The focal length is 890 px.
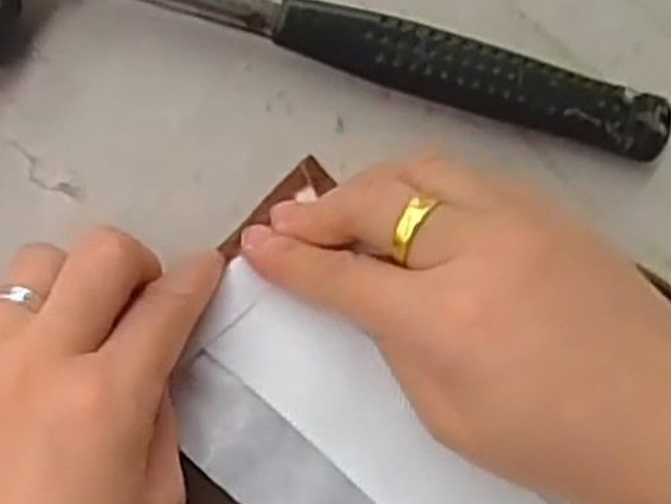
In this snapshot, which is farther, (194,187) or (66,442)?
(194,187)

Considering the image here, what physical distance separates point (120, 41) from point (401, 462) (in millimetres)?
158

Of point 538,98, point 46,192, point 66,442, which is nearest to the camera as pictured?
point 66,442

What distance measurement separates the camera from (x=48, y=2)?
280 millimetres

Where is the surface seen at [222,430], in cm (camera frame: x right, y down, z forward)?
(-3.4, 5.3, 25.6)

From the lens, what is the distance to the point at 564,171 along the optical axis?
1.030 ft

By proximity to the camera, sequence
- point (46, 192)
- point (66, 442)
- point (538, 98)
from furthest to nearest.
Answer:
1. point (538, 98)
2. point (46, 192)
3. point (66, 442)

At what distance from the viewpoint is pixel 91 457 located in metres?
0.201

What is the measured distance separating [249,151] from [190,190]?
2.3 cm

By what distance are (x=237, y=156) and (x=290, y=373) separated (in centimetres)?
7.2

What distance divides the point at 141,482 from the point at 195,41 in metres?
0.147

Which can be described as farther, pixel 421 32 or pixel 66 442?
pixel 421 32

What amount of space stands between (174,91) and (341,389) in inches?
4.24

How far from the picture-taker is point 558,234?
24.2cm

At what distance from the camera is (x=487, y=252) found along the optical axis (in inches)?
9.12

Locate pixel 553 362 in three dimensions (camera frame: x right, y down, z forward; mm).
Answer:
(51, 27, 220)

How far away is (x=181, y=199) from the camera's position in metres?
0.277

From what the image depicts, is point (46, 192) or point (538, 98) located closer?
point (46, 192)

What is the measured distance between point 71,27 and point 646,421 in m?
0.203

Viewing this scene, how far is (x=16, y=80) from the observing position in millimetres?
273

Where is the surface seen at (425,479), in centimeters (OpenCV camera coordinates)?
(2.7, 6.9, 26.6)

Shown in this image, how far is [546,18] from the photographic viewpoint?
32.4cm

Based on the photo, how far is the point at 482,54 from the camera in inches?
11.57
